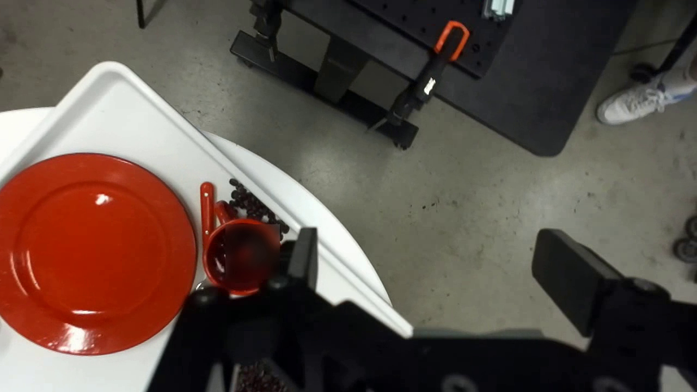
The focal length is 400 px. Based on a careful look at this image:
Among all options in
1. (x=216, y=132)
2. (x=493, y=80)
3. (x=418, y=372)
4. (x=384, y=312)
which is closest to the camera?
(x=418, y=372)

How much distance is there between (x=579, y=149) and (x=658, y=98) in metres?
0.27

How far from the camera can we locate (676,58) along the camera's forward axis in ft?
4.31

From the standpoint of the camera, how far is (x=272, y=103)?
4.406 ft

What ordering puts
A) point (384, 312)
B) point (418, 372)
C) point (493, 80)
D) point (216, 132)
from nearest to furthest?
1. point (418, 372)
2. point (493, 80)
3. point (384, 312)
4. point (216, 132)

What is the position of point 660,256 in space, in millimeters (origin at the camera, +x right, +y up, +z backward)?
(1188, -228, -1520)

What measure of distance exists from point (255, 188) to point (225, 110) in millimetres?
914

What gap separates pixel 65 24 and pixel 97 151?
1.11m

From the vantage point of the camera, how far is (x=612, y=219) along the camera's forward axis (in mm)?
1486

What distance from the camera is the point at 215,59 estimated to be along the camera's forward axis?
1344 millimetres

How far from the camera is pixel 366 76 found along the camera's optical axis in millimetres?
1290

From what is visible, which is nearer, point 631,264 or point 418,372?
point 418,372

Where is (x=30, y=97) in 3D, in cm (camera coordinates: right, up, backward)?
(-104.0, 32.5, -131.3)

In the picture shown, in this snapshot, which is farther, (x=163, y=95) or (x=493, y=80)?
(x=163, y=95)

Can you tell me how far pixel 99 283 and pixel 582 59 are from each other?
0.67m

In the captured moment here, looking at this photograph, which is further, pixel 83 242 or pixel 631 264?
pixel 631 264

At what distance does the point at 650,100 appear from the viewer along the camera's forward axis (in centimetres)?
132.1

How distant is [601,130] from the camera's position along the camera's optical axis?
1.45 m

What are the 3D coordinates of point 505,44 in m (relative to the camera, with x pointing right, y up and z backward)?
(0.186, 0.180, -0.473)

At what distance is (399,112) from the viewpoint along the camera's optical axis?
0.52 meters

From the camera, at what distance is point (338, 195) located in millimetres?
1361

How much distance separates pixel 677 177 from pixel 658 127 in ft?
0.68

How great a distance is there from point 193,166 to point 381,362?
0.51m
